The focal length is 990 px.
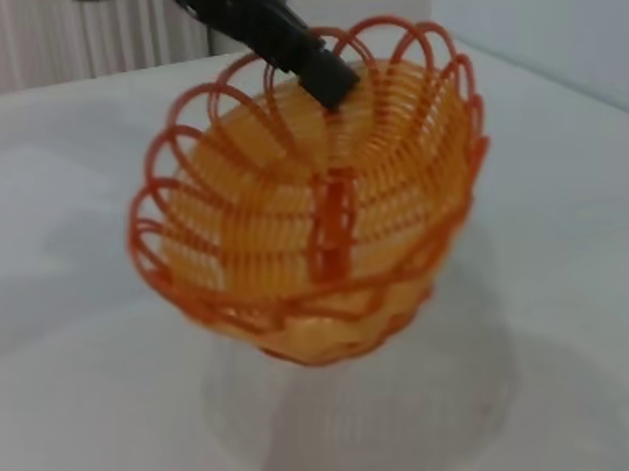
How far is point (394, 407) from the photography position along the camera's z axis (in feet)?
1.259

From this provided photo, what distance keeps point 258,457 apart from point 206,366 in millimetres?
64

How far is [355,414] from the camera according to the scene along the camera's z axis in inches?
14.97

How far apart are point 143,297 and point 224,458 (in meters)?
0.130

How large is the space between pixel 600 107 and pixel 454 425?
360 mm

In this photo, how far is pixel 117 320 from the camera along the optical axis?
1.477 feet

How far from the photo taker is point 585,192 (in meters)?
0.550

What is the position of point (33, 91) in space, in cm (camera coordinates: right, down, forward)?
(-21.4, -11.0, 75.6)

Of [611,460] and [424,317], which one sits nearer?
[611,460]

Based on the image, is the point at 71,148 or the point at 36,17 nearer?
the point at 71,148

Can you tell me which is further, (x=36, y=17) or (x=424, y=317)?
(x=36, y=17)

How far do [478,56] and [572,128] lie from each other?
0.166 meters

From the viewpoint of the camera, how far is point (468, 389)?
39.3cm

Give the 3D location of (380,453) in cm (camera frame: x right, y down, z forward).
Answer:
(2.4, 7.9, 36.0)

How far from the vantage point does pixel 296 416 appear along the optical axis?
0.381 metres

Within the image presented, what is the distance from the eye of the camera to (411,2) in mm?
1295

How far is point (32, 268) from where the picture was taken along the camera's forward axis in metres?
0.500

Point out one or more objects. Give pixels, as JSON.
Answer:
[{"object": "basket", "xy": [312, 214]}]
